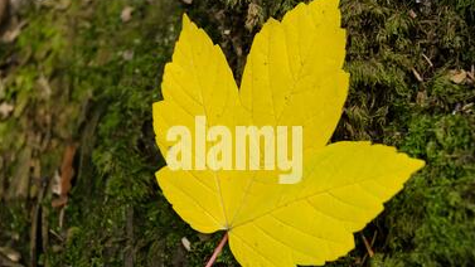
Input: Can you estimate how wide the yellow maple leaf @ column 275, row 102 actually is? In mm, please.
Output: About 97 millimeters across.
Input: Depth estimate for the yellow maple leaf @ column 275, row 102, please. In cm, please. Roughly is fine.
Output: Depth: 31 centimeters.
